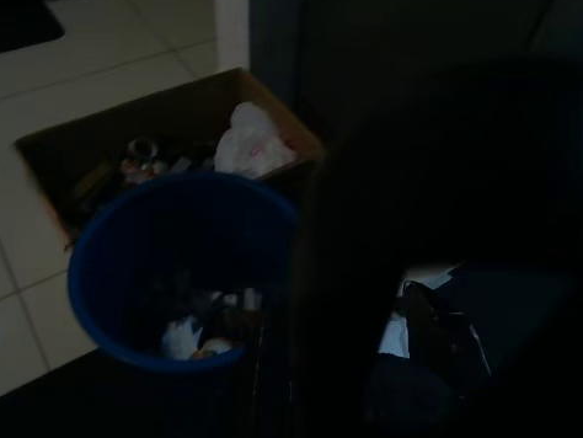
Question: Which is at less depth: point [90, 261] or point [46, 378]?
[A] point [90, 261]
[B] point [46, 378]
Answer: A

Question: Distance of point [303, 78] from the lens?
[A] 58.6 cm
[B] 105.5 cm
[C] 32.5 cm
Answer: B

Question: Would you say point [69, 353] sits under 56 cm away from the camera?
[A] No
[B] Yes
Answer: A

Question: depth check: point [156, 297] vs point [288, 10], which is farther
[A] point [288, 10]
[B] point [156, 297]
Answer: A

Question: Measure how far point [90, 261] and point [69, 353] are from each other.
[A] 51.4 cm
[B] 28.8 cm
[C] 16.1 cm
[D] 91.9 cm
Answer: B

